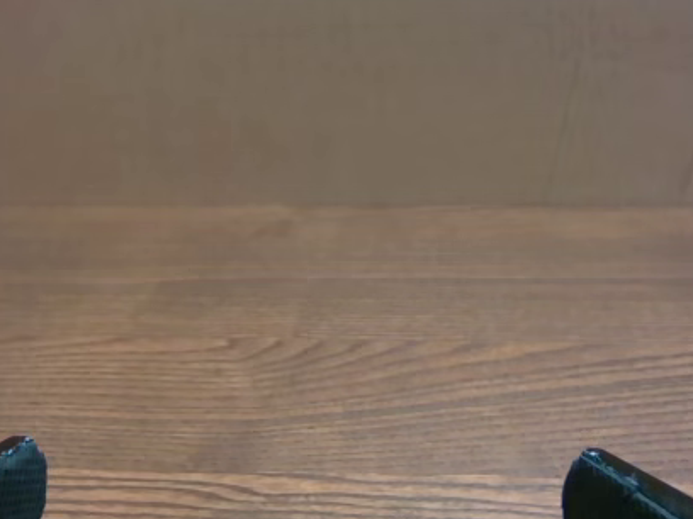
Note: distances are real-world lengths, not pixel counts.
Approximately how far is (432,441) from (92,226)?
0.427 meters

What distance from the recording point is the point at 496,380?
1.207 ft

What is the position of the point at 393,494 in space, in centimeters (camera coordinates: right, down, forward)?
(2.4, 12.3, 28.7)

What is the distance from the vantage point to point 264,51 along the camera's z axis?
0.537 metres

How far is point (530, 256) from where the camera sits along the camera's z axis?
20.50 inches

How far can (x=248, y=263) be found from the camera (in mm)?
500

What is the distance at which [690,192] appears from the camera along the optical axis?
625 millimetres

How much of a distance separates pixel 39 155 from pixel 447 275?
454mm

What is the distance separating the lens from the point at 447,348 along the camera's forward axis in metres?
0.396

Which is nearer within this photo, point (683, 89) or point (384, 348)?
point (384, 348)

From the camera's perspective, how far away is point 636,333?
418 millimetres

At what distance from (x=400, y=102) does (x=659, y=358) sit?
0.329 metres

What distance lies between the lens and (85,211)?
60.2cm

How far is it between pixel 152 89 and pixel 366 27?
22.2 centimetres

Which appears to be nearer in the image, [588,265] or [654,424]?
[654,424]

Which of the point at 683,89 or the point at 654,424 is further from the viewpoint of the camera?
the point at 683,89

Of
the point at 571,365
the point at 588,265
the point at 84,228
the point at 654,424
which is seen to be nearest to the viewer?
the point at 654,424

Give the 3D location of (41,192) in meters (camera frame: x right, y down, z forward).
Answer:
(-0.348, -0.077, 0.608)

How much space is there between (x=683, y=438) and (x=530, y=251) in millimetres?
230

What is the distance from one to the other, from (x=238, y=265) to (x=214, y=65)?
0.206 m

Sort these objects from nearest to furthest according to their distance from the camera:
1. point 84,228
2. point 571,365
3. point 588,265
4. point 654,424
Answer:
point 654,424, point 571,365, point 588,265, point 84,228

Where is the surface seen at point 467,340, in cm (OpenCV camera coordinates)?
(8.7, 5.9, 40.5)

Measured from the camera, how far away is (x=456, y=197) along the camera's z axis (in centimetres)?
62.1
